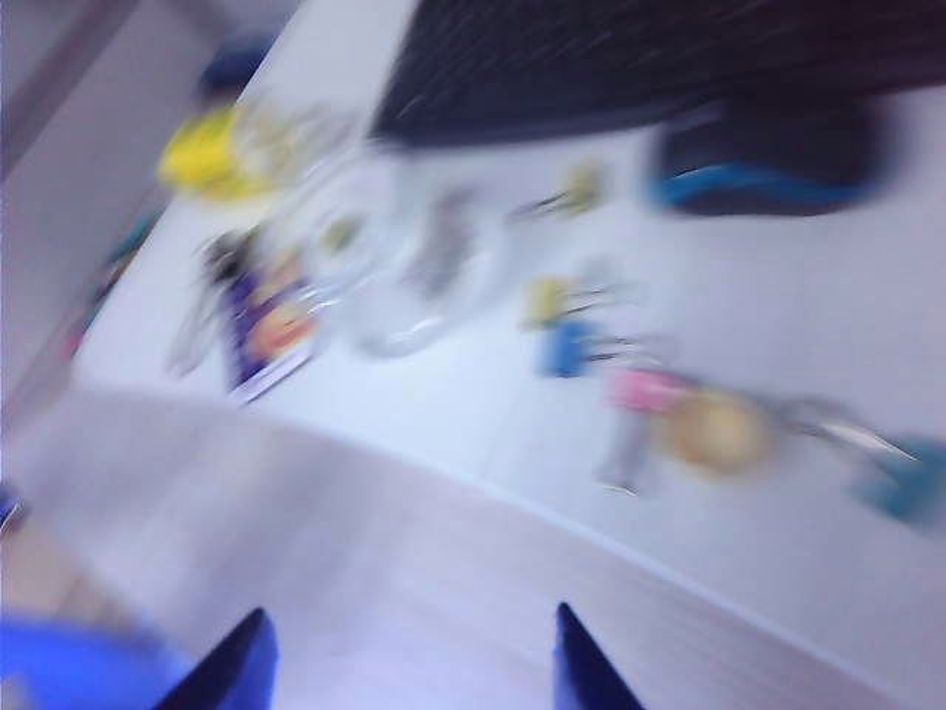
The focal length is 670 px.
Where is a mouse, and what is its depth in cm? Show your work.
Position in the image: (744, 154)
Edges: (657, 153), (878, 153)
Size in the image = 878 - 657 = 221 px
Physical size ≈ 8.3 cm
Distance from the camera = focal length · physical size / size in the image = 670 · 8.3 / 221 = 25.2 cm
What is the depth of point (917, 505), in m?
0.201
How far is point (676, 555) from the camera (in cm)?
23.5
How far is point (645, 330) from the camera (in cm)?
28.5
